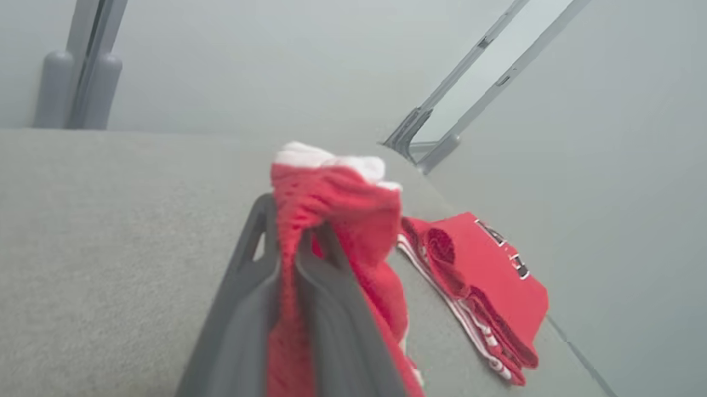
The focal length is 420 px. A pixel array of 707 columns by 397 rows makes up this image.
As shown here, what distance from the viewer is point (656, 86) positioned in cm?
88.5

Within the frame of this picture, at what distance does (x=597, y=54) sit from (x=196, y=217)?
980 mm

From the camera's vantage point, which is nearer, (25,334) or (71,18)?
(25,334)

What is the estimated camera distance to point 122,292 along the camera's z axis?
0.244 m

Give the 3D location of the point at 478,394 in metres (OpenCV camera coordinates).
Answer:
(0.105, 0.167, 0.398)

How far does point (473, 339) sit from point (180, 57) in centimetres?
60.0

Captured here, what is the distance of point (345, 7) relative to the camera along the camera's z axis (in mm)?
790

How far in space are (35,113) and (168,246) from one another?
0.501 metres

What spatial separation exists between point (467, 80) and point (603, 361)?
0.738 m

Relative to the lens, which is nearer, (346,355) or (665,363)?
(346,355)

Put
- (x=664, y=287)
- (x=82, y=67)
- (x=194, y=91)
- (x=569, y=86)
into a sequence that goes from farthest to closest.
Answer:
(x=569, y=86) → (x=664, y=287) → (x=194, y=91) → (x=82, y=67)

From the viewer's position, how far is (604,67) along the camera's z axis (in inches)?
37.61

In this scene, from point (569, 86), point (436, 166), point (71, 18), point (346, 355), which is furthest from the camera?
point (436, 166)

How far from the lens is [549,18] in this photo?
1.067 m

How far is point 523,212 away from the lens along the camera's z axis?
107.1 centimetres

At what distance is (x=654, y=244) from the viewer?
888 millimetres

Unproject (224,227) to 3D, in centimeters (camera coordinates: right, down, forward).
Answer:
(-10.2, 2.4, 32.7)

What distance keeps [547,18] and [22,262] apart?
1186 mm

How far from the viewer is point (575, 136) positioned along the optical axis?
0.996 metres

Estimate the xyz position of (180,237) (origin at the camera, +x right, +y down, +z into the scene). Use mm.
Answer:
(-124, 29, 296)

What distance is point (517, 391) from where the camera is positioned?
0.446m

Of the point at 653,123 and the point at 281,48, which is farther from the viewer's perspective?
the point at 653,123

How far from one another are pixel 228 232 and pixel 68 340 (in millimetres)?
136
